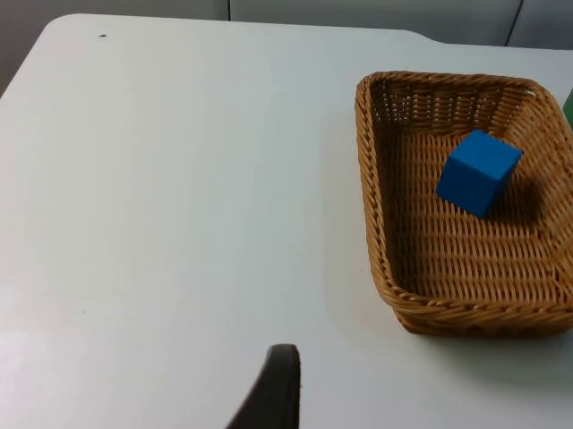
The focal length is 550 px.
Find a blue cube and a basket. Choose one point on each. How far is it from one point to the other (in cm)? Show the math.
Blue cube: pixel (480, 165), depth ≈ 49.1 cm
Basket: pixel (457, 273), depth ≈ 47.7 cm
Difference across the image ≈ 9.8 cm
Depth difference = 49.1 - 47.7 = 1.4 cm
Total distance = sqrt(difference across the image^2 + depth difference^2) = sqrt(9.8^2 + 1.4^2) = 9.9 cm
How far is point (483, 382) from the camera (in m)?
0.423
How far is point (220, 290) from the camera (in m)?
0.469
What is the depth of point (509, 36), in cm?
80.3
